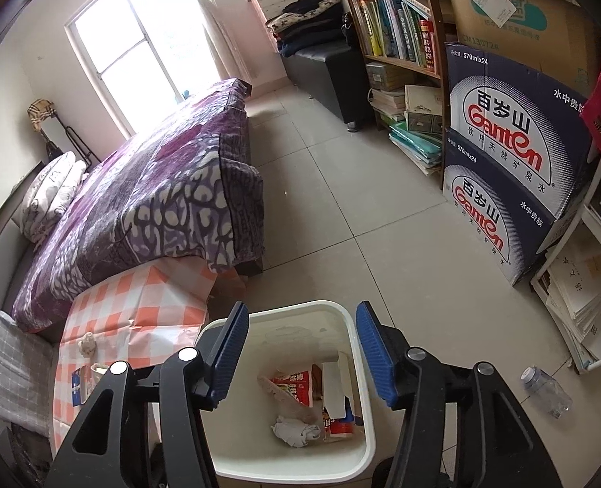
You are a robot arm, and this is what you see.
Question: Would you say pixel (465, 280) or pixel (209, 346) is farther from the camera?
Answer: Pixel (465, 280), it's more distant.

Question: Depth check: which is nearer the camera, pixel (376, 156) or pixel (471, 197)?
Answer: Pixel (471, 197), I think.

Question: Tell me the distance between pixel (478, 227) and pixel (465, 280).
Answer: Close to 0.153 meters.

